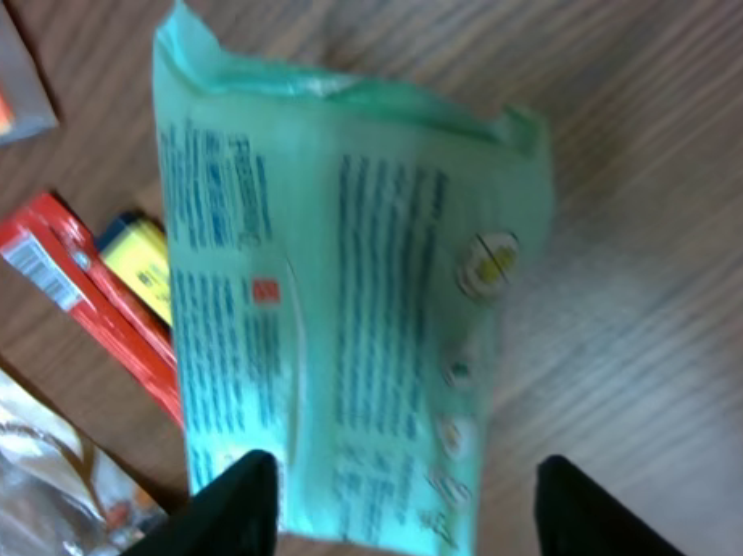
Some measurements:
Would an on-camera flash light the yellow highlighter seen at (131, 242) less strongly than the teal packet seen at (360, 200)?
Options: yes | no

yes

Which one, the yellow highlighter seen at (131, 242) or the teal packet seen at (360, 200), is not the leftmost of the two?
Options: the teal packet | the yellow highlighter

the teal packet

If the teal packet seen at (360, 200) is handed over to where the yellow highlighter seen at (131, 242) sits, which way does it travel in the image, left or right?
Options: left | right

left

